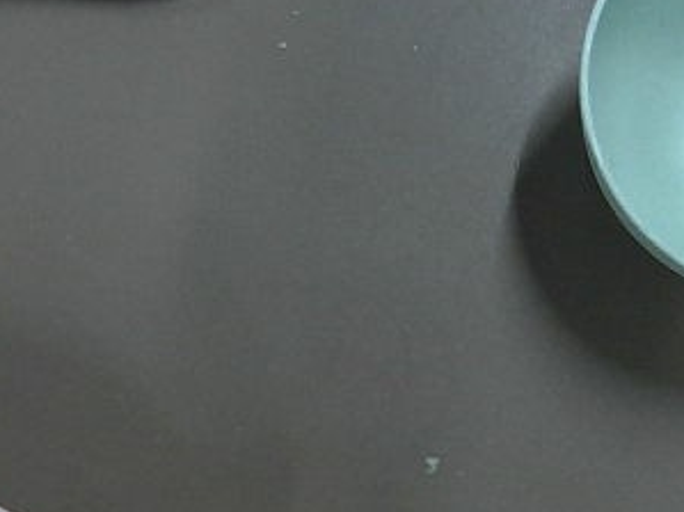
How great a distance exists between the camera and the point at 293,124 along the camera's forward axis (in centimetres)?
38.1

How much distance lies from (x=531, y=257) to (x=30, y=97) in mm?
185

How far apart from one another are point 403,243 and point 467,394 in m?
0.057

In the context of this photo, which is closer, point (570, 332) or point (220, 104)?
point (570, 332)

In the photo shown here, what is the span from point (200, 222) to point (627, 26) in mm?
158

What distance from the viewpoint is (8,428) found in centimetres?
36.3

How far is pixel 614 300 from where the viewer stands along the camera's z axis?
1.186 feet

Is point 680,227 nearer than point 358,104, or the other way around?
point 680,227

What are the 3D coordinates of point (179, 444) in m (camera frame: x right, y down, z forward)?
(-0.055, 0.064, 0.359)

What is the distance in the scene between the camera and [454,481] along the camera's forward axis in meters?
0.351

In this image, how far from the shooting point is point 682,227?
349 mm

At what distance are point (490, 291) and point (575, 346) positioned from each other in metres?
0.035

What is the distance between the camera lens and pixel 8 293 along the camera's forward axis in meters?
0.373

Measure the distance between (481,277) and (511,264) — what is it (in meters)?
0.011

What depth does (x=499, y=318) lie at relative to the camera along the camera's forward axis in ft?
1.188

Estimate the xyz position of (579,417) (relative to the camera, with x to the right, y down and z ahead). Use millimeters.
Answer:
(81, 55, 353)

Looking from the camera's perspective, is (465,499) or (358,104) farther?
(358,104)

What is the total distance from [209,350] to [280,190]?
61 millimetres

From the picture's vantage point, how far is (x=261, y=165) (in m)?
0.378

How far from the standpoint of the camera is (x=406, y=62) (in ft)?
1.258

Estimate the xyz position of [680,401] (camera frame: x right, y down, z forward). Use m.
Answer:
(0.116, 0.049, 0.353)
